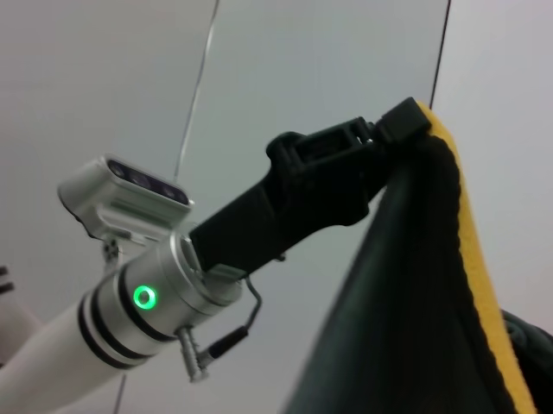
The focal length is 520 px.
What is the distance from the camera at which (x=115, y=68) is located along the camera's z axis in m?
0.703

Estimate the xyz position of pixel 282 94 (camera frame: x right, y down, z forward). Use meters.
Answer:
(0.001, -0.174, 0.795)

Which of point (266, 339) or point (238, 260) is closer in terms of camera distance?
point (238, 260)

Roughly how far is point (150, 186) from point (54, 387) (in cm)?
13.3

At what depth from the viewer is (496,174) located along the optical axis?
0.745 m

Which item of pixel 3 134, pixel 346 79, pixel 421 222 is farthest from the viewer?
pixel 346 79

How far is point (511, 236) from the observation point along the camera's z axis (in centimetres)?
71.0

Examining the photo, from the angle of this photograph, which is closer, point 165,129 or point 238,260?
point 238,260

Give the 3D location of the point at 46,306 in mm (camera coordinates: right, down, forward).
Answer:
(-294, 122, 657)

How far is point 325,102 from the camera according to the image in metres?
0.823

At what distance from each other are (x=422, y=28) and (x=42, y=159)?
63.8 centimetres

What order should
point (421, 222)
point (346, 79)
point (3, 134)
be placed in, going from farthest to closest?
1. point (346, 79)
2. point (3, 134)
3. point (421, 222)

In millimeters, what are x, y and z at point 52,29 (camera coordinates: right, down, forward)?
(-294, -230, 677)

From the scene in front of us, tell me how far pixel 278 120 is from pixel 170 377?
398 millimetres

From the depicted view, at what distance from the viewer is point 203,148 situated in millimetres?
743

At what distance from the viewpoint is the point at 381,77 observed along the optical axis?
2.836ft

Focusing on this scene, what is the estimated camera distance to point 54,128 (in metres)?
0.670

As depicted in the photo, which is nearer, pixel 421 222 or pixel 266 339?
pixel 421 222

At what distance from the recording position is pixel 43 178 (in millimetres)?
662

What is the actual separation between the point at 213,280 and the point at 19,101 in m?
0.504

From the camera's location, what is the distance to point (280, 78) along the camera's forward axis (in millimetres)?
795

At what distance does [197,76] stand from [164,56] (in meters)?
0.051

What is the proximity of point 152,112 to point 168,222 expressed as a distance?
0.397 metres
